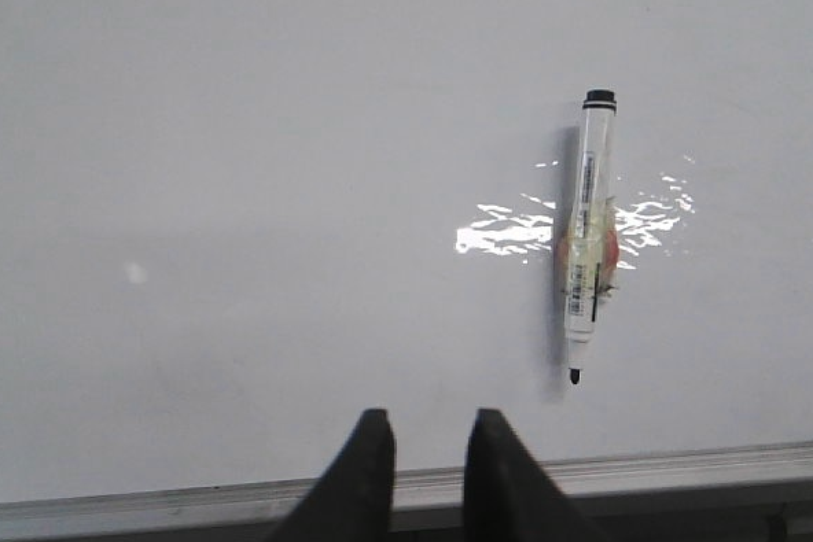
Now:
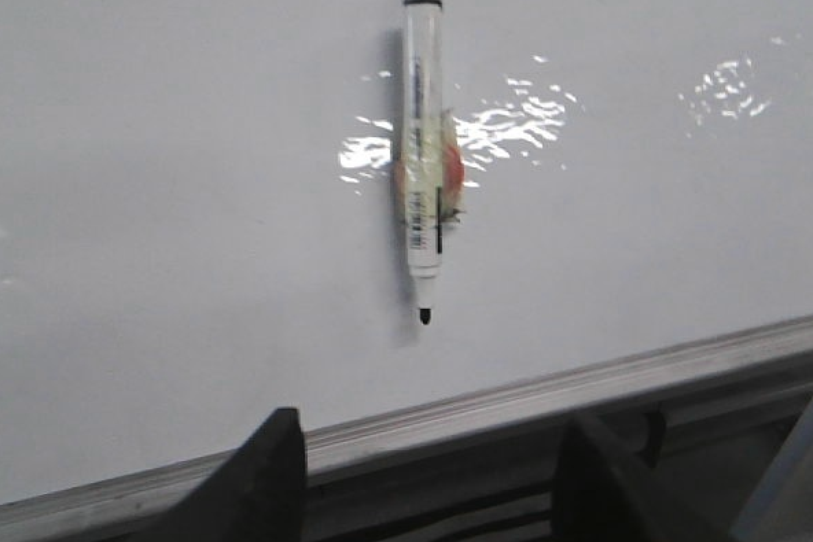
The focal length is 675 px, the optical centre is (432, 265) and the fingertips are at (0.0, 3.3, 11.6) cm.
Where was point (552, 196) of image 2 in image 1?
[696, 284]
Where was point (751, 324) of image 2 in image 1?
out of view
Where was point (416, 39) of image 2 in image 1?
[592, 136]
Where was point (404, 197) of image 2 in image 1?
[567, 269]
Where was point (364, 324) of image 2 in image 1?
[517, 377]
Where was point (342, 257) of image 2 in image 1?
[505, 315]
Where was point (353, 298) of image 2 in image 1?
[510, 352]
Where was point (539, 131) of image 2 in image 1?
[688, 224]
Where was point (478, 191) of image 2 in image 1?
[629, 272]
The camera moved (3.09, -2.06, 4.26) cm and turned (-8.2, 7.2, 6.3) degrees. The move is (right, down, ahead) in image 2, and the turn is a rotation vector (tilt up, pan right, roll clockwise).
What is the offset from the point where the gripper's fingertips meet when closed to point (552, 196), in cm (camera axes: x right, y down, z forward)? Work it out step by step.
In image 1: (696, 284)
Lens distortion: small
Without the rotation = (696, 284) rotated by (8.2, -7.2, -6.3) degrees = (599, 165)
Shift in x = 599 - 552 = 47 px
Pixels from centre = 599 - 432 = 167 px
Depth = (focal length * move right - pixels from centre * move ahead) / shift = (675 * 3.09 - 167 * 4.26) / 47 = (2085.75 - 711.42) / 47 = 1374.33 / 47 = 29.2 cm
Right of the camera = (x - centre x) * depth / focal length = (552 - 432) * 29.2 / 675 = 5.2 cm
Down from the camera = (y - centre y) * depth / focal length = (196 - 265) * 29.2 / 675 = -3.0 cm
Offset = (right, down, depth) - fingertips = (5.2, -3.0, 29.2) - (0.0, 3.3, 11.6) = (5.2, -6.3, 17.6) cm
Would the fingertips close on that exact spot? no
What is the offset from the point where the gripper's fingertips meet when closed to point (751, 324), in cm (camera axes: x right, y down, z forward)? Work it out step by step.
In image 1: out of view, so can't triangulate
Depth: about 32.8 cm
Right of the camera = (x - centre x) * depth / focal length = (751 - 432) * 32.8 / 675 = 15.5 cm
Down from the camera = (y - centre y) * depth / focal length = (324 - 265) * 32.8 / 675 = 2.9 cm
Offset = (right, down, depth) - fingertips = (15.5, 2.9, 32.8) - (0.0, 3.3, 11.6) = (15.5, -0.4, 21.2) cm
Would the fingertips close on that exact spot? no
